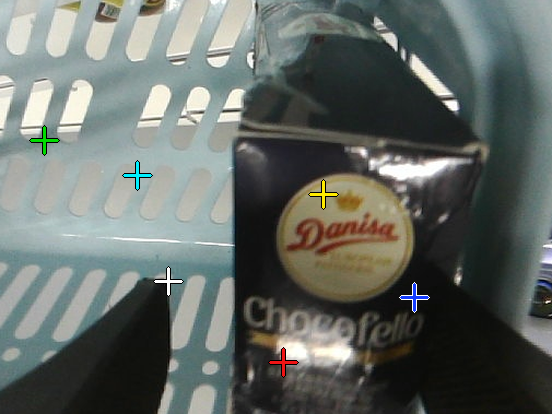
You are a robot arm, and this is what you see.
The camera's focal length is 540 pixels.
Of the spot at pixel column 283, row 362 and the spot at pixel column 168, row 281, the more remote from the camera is the spot at pixel column 168, row 281.
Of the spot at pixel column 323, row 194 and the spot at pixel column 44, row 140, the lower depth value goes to the spot at pixel column 323, row 194.
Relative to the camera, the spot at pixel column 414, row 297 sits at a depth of 94 millimeters.
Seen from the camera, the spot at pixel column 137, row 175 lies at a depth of 270 millimeters.
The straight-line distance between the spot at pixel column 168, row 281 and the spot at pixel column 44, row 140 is 92 millimeters.
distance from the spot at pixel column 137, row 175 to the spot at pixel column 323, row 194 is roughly 202 millimeters
